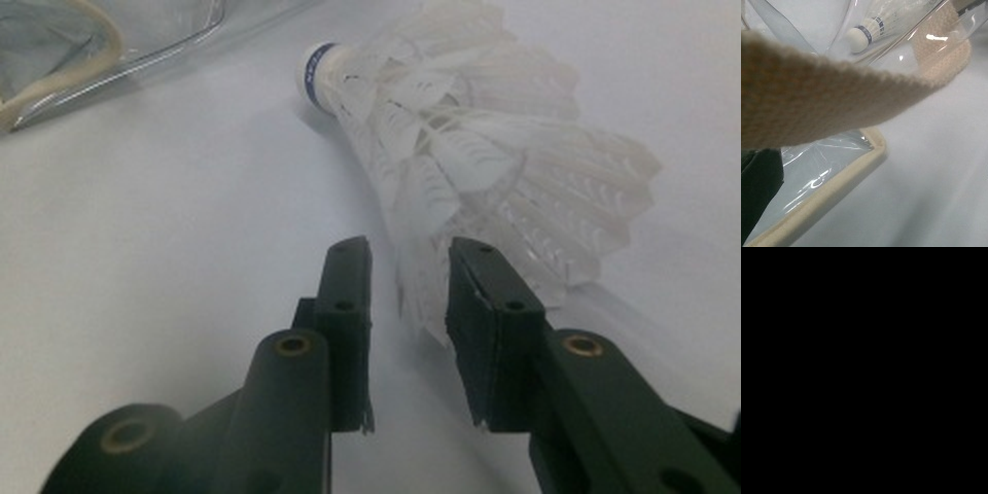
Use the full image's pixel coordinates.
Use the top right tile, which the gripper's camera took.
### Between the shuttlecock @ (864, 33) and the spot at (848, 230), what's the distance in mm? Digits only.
204

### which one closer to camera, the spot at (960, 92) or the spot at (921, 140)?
spot at (921, 140)

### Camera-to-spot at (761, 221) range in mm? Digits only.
127

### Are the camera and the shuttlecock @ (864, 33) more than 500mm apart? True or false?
false

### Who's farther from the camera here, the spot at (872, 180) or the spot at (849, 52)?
spot at (849, 52)

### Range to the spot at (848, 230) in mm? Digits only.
131

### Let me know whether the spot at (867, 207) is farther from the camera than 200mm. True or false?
false

